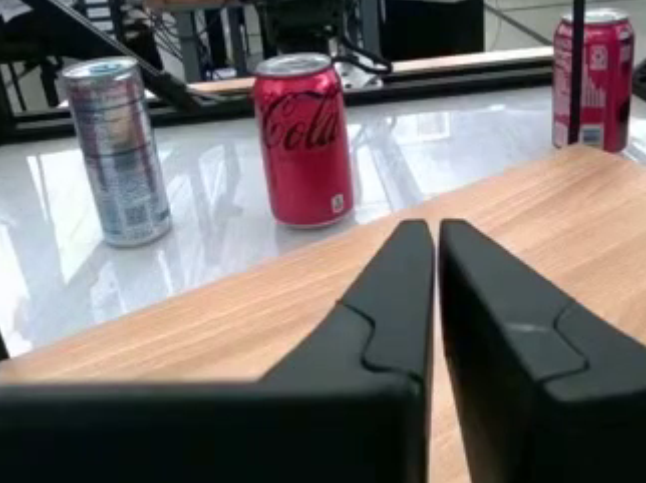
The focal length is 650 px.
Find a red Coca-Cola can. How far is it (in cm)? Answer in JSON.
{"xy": [297, 93], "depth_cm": 45.5}
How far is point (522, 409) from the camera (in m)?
0.070
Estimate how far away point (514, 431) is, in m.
0.073
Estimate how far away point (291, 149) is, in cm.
47.0
